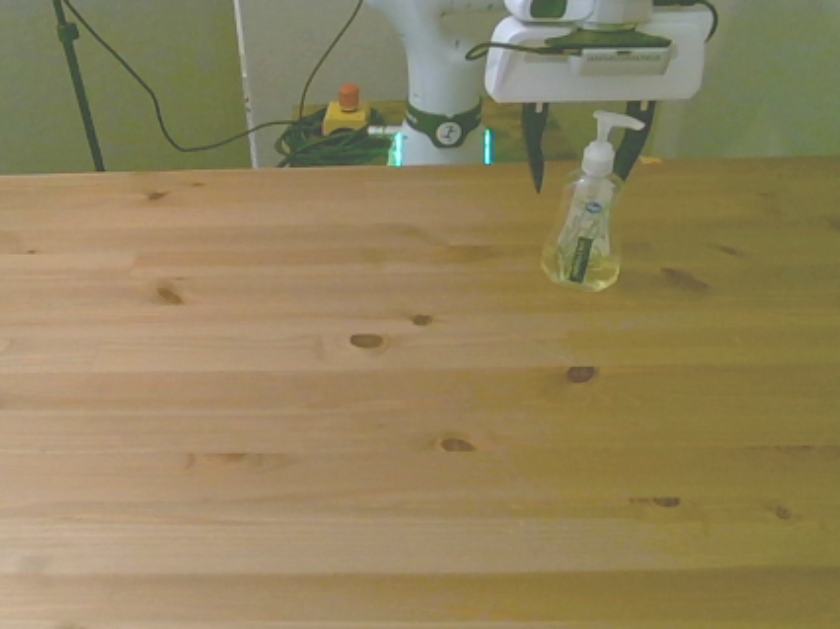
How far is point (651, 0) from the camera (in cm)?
66.8
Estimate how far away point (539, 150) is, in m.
0.758
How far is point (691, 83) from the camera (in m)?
0.718
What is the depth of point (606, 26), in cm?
68.0
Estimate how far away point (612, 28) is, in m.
0.682
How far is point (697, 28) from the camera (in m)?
0.694
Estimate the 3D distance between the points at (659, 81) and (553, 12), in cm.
13.0
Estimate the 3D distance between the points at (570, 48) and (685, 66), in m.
0.107
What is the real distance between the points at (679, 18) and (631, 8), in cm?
6.3
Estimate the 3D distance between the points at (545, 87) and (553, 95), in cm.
1.1
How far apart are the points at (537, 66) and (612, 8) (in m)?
0.080
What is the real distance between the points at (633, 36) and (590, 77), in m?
0.050
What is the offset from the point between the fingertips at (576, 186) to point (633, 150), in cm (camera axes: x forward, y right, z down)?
-3.1, 4.6, -3.3
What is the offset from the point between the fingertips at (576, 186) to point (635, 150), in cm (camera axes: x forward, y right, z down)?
-3.1, 4.8, -3.3
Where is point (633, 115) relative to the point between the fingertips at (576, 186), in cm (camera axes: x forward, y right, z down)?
-4.8, 3.9, -6.5
